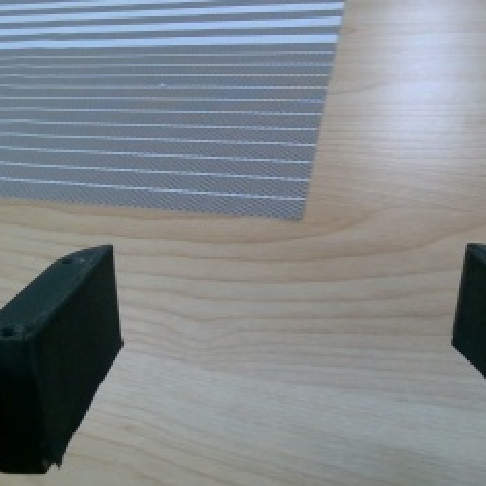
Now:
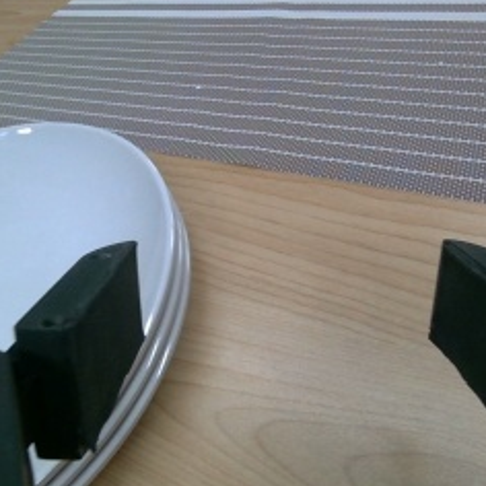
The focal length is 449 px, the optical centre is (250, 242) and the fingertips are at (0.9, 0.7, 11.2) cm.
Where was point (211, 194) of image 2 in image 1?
out of view
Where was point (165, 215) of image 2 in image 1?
out of view
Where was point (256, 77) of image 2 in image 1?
[6, 107]
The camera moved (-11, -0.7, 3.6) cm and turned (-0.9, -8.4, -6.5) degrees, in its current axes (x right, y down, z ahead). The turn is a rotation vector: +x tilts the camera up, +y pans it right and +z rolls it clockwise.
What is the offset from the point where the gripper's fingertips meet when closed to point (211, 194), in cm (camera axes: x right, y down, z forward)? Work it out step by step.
In image 1: out of view, so can't triangulate
Depth by eye ≈ 22.1 cm
Right of the camera = (x - centre x) * depth / focal length = (211 - 250) * 22.1 / 449 = -1.9 cm
Down from the camera = (y - centre y) * depth / focal length = (194 - 242) * 22.1 / 449 = -2.4 cm
Offset = (right, down, depth) - fingertips = (-1.9, -2.4, 22.1) - (0.9, 0.7, 11.2) = (-2.8, -3.1, 10.9) cm
If I closed now, would that point be between the fingertips? no
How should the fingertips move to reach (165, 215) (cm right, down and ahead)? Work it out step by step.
In image 1: out of view, so can't triangulate
Depth by eye ≈ 17.3 cm
Right of the camera = (x - centre x) * depth / focal length = (165 - 250) * 17.3 / 449 = -3.3 cm
Down from the camera = (y - centre y) * depth / focal length = (215 - 242) * 17.3 / 449 = -1.0 cm
Offset = (right, down, depth) - fingertips = (-3.3, -1.0, 17.3) - (0.9, 0.7, 11.2) = (-4.2, -1.7, 6.1) cm
If I closed now, would that point be between the fingertips? no
